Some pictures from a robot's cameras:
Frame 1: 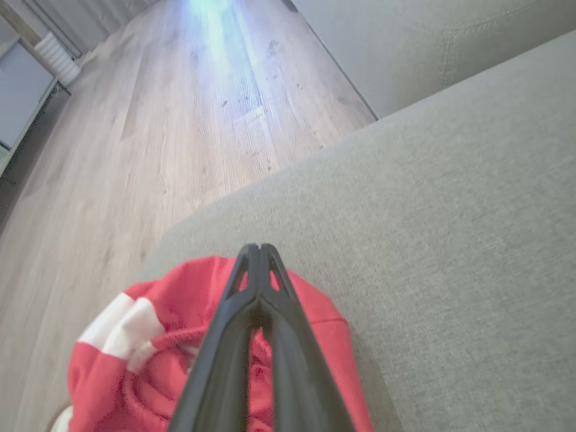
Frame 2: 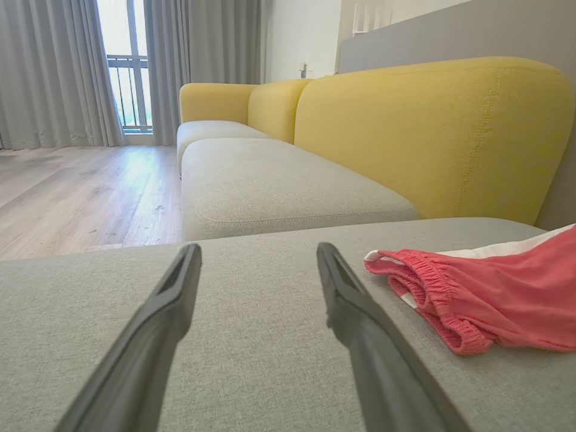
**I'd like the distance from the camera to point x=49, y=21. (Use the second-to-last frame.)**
Roughly 2.60 metres

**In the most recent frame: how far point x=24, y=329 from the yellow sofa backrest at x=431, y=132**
Roughly 0.85 metres

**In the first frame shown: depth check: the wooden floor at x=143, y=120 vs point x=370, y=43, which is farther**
The wooden floor at x=143, y=120

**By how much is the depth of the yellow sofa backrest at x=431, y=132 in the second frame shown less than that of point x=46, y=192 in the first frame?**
0.63 metres

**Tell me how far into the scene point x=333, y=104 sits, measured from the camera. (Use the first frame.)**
Roughly 0.94 metres

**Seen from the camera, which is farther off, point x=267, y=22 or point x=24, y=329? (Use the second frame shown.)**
Point x=267, y=22

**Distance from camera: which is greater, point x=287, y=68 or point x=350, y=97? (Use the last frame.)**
Point x=287, y=68

